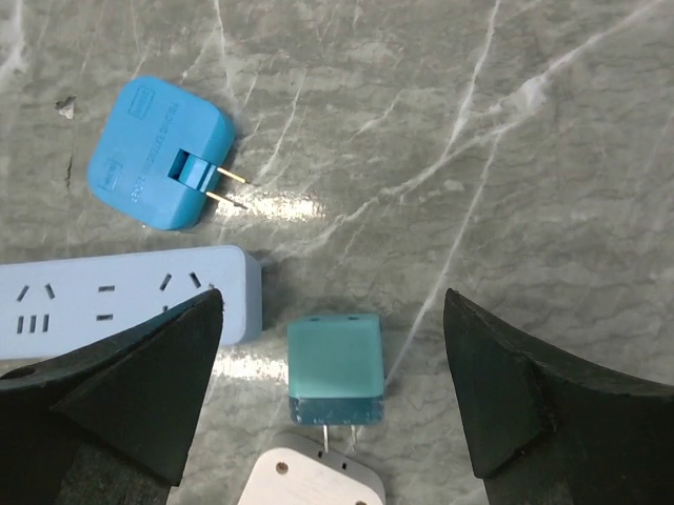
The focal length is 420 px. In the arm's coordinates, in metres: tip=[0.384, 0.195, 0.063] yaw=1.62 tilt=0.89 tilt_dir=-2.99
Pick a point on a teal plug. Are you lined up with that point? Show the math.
Teal plug: at (335, 362)
Spot straight below the gripper: (349, 288)
Error right in the picture ≈ -0.002 m
Error up in the picture ≈ -0.029 m
Picture right, in the arm's axes = (cos(yaw), sin(yaw)) = (cos(1.62), sin(1.62)) = (-0.049, 0.999)
Picture up, in the arm's axes = (-sin(yaw), cos(yaw)) = (-0.999, -0.049)
Move = error right * picture right + error up * picture up = -0.002 * (-0.049, 0.999) + (-0.029) * (-0.999, -0.049) = (0.029, -0.001) m
Target = tip + move = (0.384, 0.195) + (0.029, -0.001) = (0.413, 0.194) m
Distance to move = sqrt(0.029^2 + (-0.001)^2) = 0.029 m
Lined up (within 0.02 m)? 0.029 >= 0.02, so no
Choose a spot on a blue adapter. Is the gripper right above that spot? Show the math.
Blue adapter: at (164, 144)
Spot straight below the gripper: (349, 288)
Error right in the picture ≈ -0.084 m
Error up in the picture ≈ 0.068 m
Picture right, in the arm's axes = (cos(yaw), sin(yaw)) = (cos(1.62), sin(1.62)) = (-0.049, 0.999)
Picture up, in the arm's axes = (-sin(yaw), cos(yaw)) = (-0.999, -0.049)
Move = error right * picture right + error up * picture up = -0.084 * (-0.049, 0.999) + 0.068 * (-0.999, -0.049) = (-0.064, -0.087) m
Target = tip + move = (0.384, 0.195) + (-0.064, -0.087) = (0.320, 0.108) m
Distance to move = sqrt((-0.064)^2 + (-0.087)^2) = 0.108 m
Lined up (within 0.02 m)? 0.108 >= 0.02, so no
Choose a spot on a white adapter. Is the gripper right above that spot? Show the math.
White adapter: at (296, 472)
Spot straight below the gripper: (349, 288)
Error right in the picture ≈ -0.022 m
Error up in the picture ≈ -0.083 m
Picture right, in the arm's axes = (cos(yaw), sin(yaw)) = (cos(1.62), sin(1.62)) = (-0.049, 0.999)
Picture up, in the arm's axes = (-sin(yaw), cos(yaw)) = (-0.999, -0.049)
Move = error right * picture right + error up * picture up = -0.022 * (-0.049, 0.999) + (-0.083) * (-0.999, -0.049) = (0.084, -0.018) m
Target = tip + move = (0.384, 0.195) + (0.084, -0.018) = (0.468, 0.177) m
Distance to move = sqrt(0.084^2 + (-0.018)^2) = 0.086 m
Lined up (within 0.02 m)? 0.086 >= 0.02, so no
